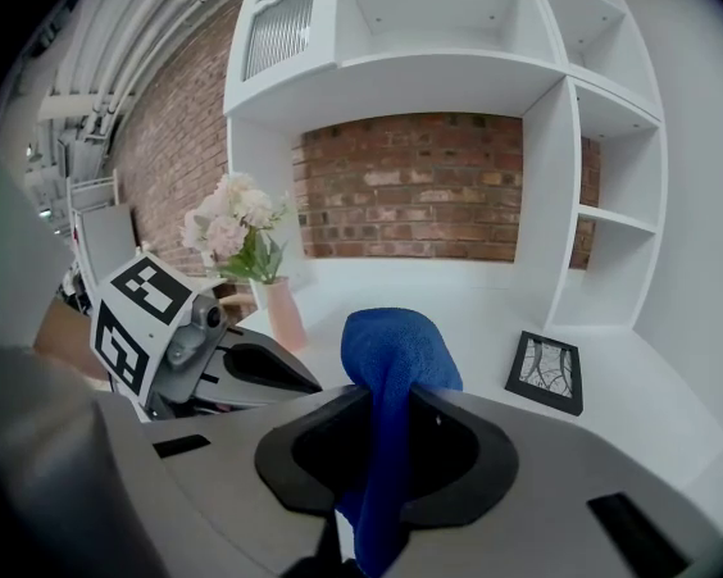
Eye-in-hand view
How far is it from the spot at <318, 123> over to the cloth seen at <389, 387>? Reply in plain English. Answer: The distance separating the spot at <318, 123> and the cloth seen at <389, 387> is roughly 26.6 inches.
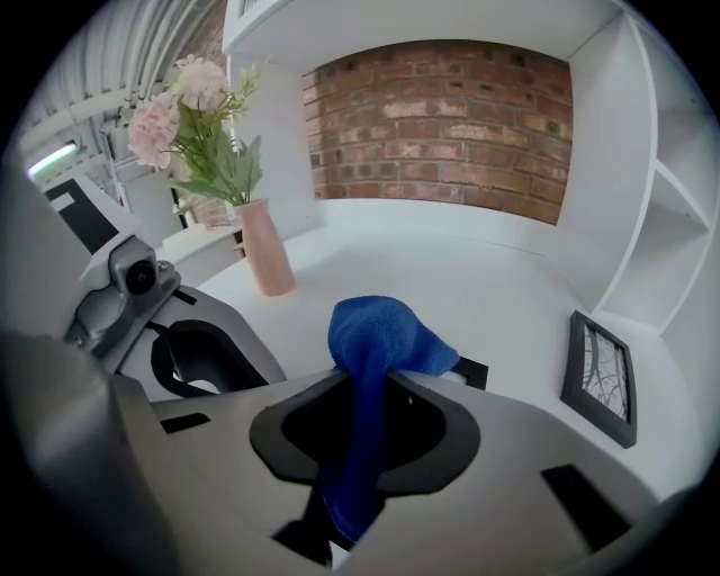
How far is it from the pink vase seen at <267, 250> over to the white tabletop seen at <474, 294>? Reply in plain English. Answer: The distance separating the pink vase seen at <267, 250> and the white tabletop seen at <474, 294> is roughly 11.3 inches.
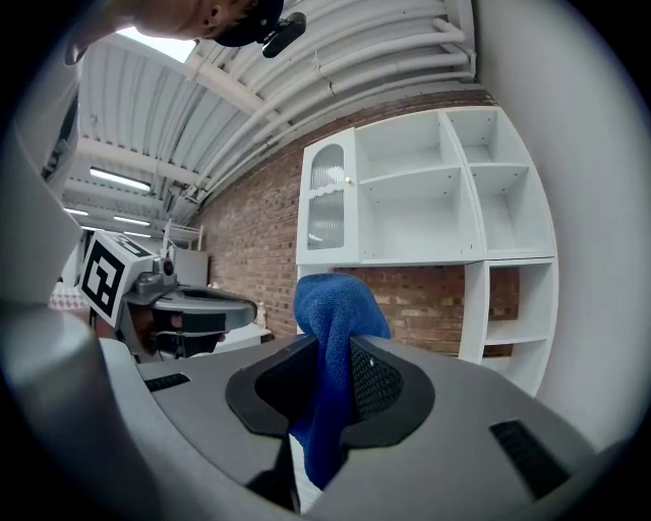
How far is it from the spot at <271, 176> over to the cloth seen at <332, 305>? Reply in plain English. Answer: The distance separating the spot at <271, 176> and the cloth seen at <332, 305> is roughly 66.6 inches.
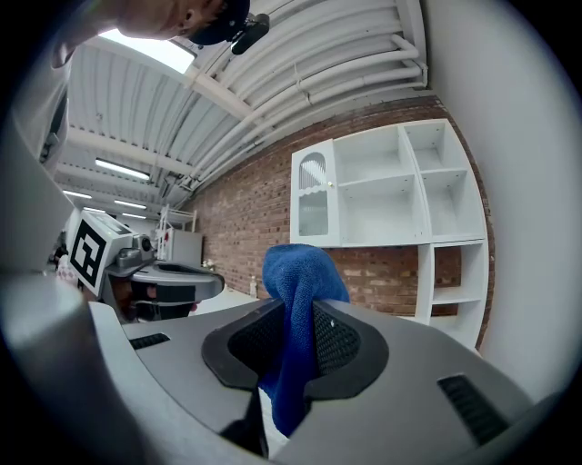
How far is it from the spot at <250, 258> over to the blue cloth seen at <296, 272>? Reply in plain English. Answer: The distance separating the spot at <250, 258> and the blue cloth seen at <296, 272> is roughly 57.8 inches.
